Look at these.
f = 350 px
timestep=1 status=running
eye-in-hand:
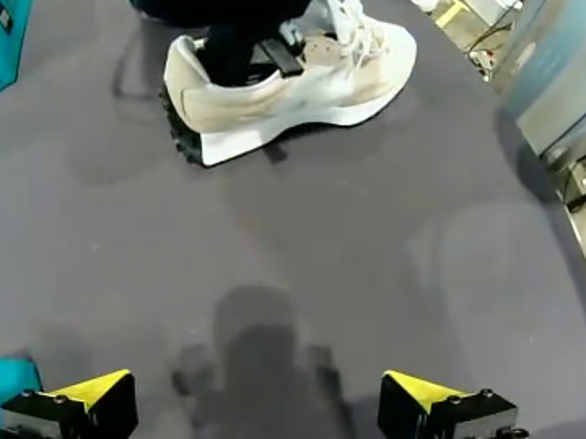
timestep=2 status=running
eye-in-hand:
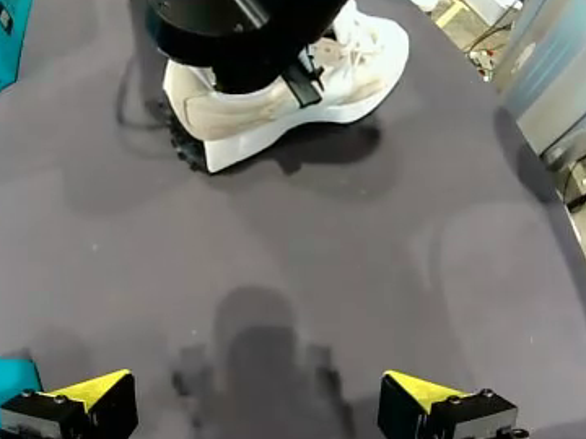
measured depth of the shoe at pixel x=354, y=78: 12.4 inches
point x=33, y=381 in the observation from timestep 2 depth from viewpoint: 8.7 inches
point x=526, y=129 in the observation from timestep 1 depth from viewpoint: 25.9 inches
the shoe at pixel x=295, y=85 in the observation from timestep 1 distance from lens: 11.0 inches
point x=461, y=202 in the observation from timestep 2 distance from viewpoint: 13.4 inches
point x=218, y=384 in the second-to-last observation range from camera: 10.1 inches
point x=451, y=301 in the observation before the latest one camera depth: 11.8 inches
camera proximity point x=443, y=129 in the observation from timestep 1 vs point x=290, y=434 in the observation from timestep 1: point x=290, y=434 in the observation from timestep 1
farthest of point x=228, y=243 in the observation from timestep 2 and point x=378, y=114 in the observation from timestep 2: point x=378, y=114 in the observation from timestep 2
